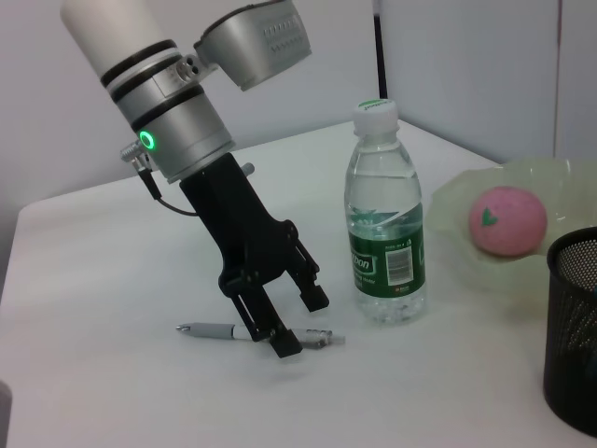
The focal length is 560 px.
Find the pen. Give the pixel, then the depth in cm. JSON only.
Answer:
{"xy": [215, 329], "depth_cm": 48.5}

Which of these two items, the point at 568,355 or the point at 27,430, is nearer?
the point at 568,355

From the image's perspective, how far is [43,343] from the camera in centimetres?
51.4

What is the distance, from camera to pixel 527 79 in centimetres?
64.1

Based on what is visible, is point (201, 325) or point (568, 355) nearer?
point (568, 355)

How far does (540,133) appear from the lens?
0.65 metres

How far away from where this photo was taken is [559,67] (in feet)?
1.93

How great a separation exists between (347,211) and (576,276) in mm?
164

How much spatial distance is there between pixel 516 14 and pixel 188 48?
1.527 ft

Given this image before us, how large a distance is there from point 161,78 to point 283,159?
0.50 m

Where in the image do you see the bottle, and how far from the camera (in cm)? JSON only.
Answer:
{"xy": [387, 234], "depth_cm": 42.3}

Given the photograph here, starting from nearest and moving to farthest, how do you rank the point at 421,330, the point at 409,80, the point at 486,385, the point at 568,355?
the point at 568,355, the point at 486,385, the point at 421,330, the point at 409,80

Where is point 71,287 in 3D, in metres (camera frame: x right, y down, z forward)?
(-0.246, 0.065, 0.599)

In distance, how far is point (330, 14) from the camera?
89.2 centimetres

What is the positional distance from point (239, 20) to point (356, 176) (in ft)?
0.45

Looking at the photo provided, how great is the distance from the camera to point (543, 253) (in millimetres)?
521

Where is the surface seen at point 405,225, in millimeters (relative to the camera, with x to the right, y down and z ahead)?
(75, 0, 422)

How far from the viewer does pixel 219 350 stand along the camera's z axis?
0.47 meters

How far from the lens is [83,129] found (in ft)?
2.78
